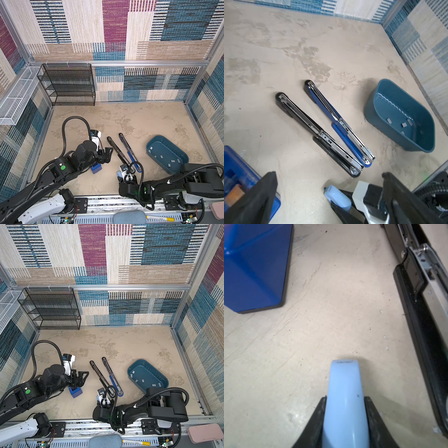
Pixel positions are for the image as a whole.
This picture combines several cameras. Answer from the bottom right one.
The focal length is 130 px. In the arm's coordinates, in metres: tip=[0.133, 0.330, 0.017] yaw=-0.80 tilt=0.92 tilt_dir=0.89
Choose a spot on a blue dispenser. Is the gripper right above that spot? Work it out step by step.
Blue dispenser: at (232, 272)
Where the gripper would land: (344, 406)
Error right in the picture ≈ -0.084 m
Error up in the picture ≈ 0.093 m
Picture right, in the arm's axes = (cos(yaw), sin(yaw)) = (cos(-0.80), sin(-0.80)) = (0.697, -0.717)
Picture up, in the arm's axes = (-sin(yaw), cos(yaw)) = (0.717, 0.697)
Move = error right × picture right + error up × picture up = -0.084 × (0.697, -0.717) + 0.093 × (0.717, 0.697) = (0.008, 0.125) m
Goal = tip + move = (0.133, 0.330) + (0.008, 0.125) = (0.141, 0.455) m
Distance to move = √(0.008² + 0.125²) = 0.125 m
Lined up (within 0.02 m)? 0.125 ≥ 0.02, so no
